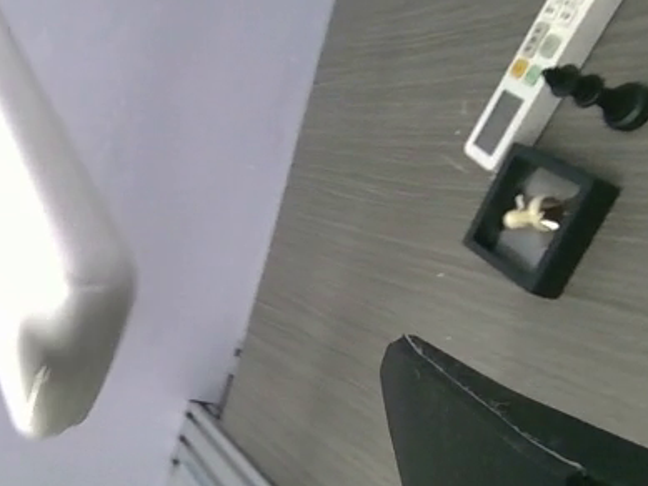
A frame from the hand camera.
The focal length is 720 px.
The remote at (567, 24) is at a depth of 440 millimetres.
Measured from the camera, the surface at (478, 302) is 475 millimetres away.
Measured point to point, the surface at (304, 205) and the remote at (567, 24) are 316 millimetres apart.
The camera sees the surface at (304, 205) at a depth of 701 millimetres.
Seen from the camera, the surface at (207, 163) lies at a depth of 791 millimetres.
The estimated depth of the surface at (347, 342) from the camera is 588 millimetres.
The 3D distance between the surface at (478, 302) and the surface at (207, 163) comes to 407 millimetres.
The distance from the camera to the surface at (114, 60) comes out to 725 millimetres.
